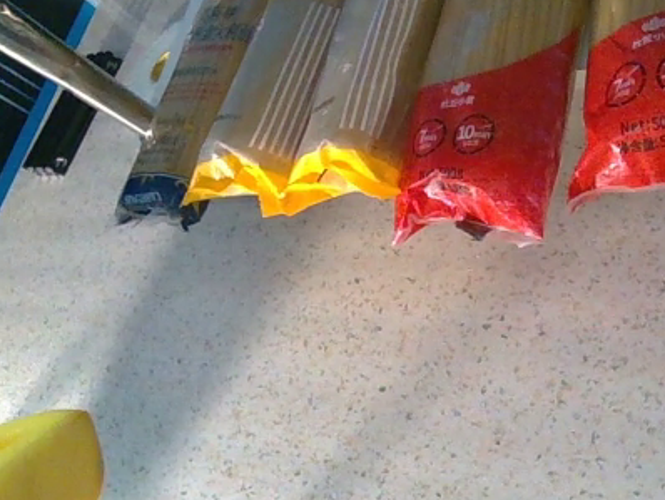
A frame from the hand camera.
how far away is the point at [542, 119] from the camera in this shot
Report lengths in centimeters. roughly 28cm
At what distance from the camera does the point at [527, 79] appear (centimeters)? roughly 29cm
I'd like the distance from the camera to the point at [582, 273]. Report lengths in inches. roughly 13in
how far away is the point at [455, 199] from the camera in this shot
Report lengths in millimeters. roughly 299mm
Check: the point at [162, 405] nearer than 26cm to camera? no
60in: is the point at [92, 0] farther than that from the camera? no
